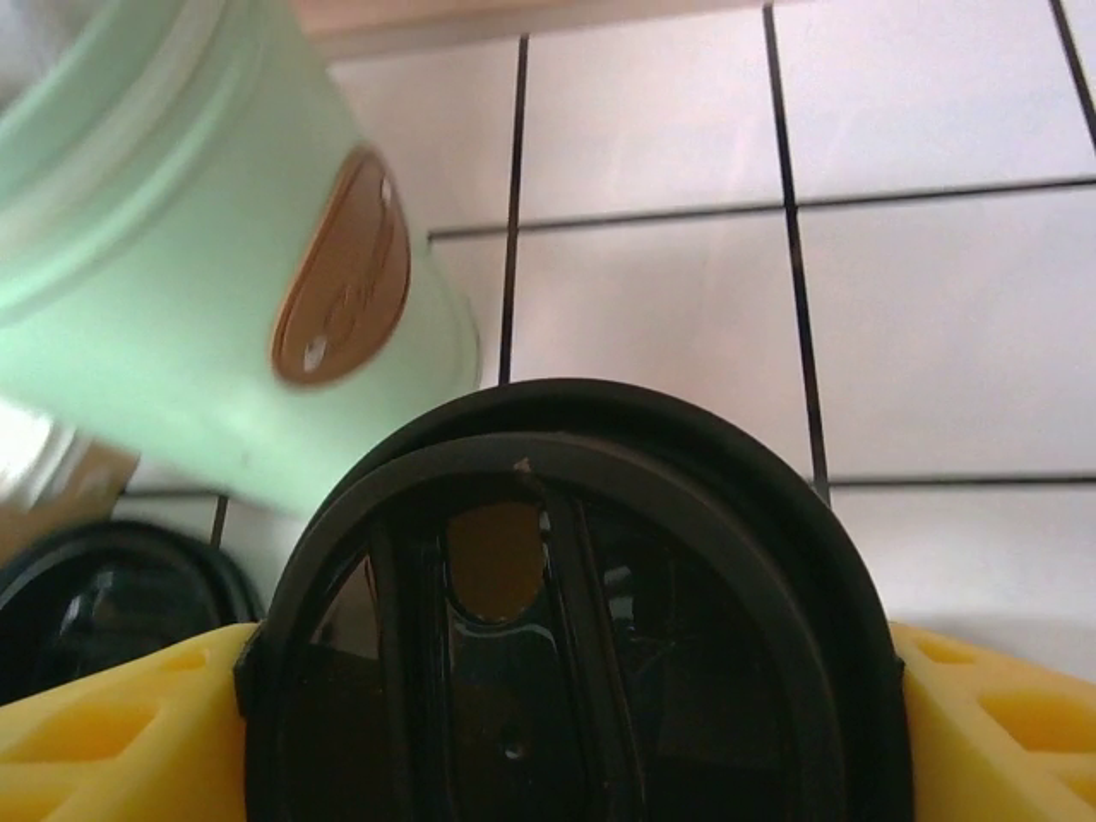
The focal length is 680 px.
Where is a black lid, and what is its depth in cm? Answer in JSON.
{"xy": [569, 603], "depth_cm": 8.2}
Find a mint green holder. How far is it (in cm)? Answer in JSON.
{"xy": [168, 163], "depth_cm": 10.5}
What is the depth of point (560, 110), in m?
0.27
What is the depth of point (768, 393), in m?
0.21
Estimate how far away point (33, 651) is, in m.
0.20
